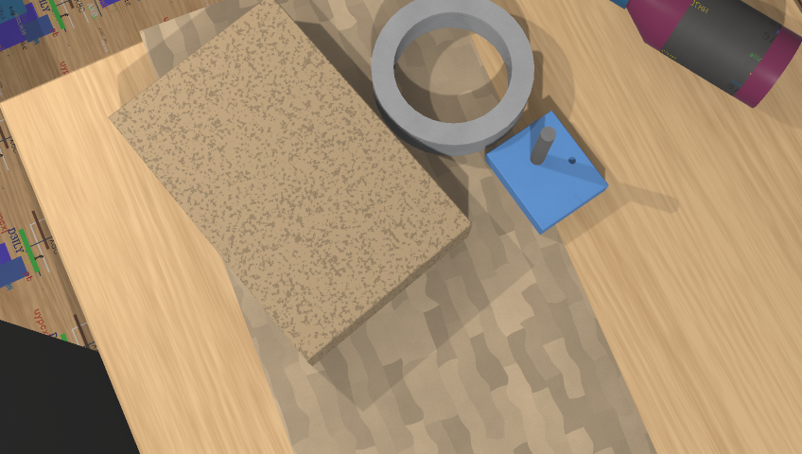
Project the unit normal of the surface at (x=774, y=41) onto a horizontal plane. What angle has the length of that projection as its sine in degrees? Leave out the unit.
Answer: 7
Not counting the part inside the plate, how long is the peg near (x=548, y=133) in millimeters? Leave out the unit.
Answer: 49
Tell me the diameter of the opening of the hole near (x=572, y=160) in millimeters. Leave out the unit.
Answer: 5
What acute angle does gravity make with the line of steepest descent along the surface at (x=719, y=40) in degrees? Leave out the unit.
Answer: 59
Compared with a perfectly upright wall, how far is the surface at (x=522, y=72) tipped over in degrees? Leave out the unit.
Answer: 90
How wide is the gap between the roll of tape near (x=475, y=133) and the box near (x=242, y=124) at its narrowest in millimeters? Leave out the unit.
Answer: 8
